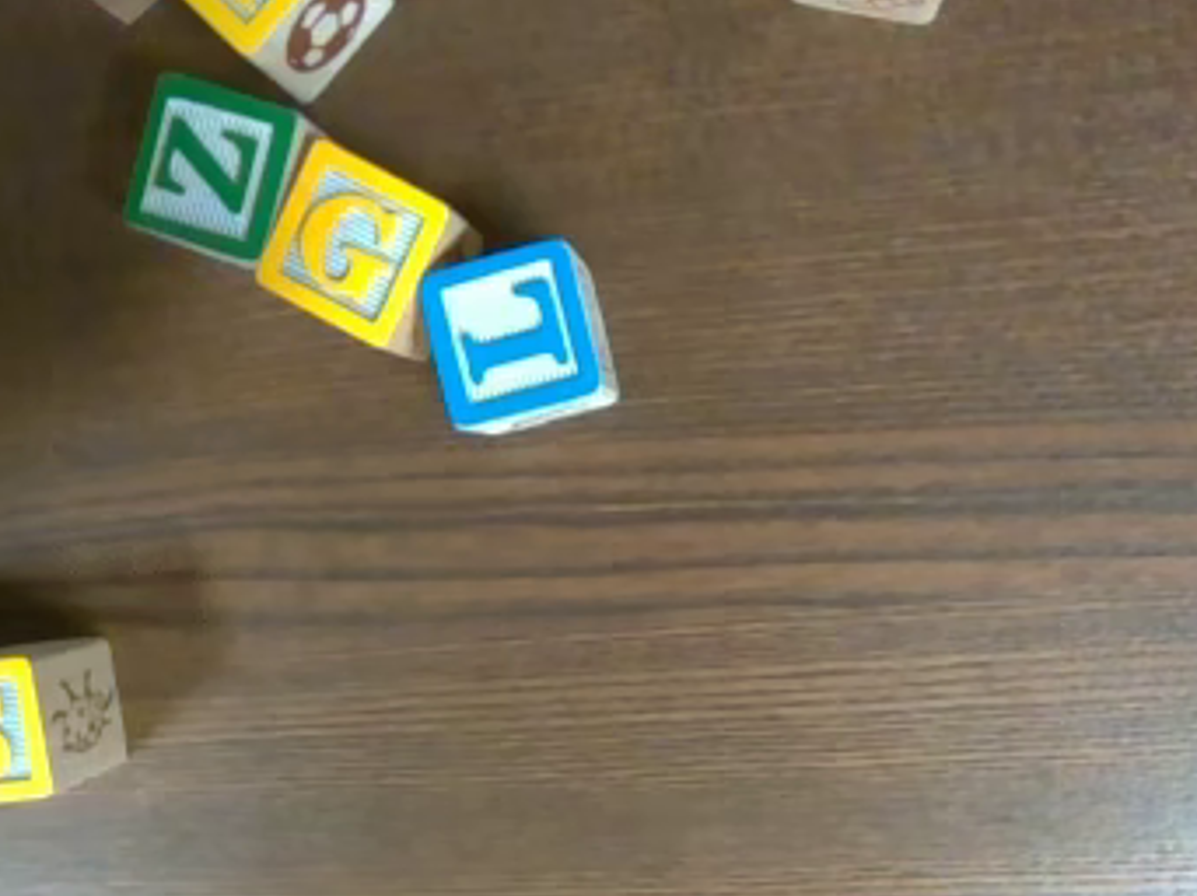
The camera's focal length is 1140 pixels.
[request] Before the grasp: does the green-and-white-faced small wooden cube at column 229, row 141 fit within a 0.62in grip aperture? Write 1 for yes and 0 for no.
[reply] 0
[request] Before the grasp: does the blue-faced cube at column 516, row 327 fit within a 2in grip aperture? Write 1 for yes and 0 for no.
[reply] 1
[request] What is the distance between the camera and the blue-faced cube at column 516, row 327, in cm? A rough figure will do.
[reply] I'd estimate 22cm.
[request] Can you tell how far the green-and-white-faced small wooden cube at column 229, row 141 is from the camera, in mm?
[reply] Roughly 220mm from the viewpoint.
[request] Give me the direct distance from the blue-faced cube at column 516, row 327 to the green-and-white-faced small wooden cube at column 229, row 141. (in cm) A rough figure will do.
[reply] approx 7cm
